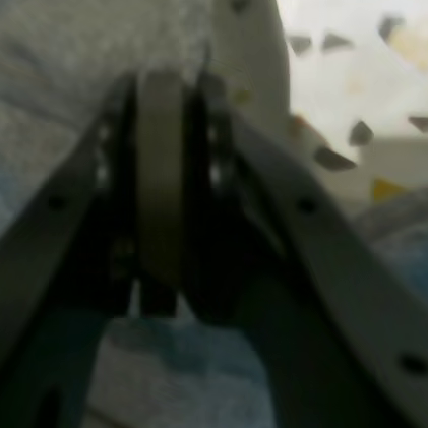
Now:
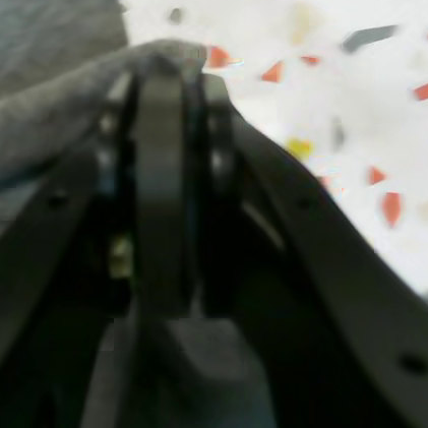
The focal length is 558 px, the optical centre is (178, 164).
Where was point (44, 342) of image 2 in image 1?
on the gripper
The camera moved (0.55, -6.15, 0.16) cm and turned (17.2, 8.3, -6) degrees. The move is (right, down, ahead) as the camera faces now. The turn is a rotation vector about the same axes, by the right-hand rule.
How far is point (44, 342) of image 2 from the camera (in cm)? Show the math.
Match in image 1: it moves with the camera, so can't triangulate
Estimated depth ~ 6.9 cm
